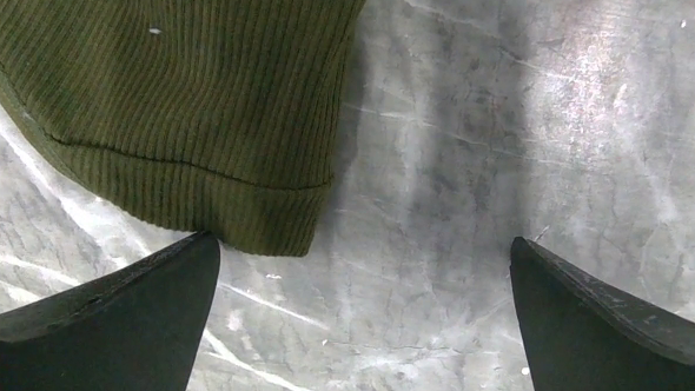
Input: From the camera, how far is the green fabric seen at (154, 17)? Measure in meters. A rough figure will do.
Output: ~0.12 meters.
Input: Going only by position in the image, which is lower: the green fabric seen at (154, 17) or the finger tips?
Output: The finger tips.
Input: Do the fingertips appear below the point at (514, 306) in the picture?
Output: No.
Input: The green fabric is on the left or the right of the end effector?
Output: Left.
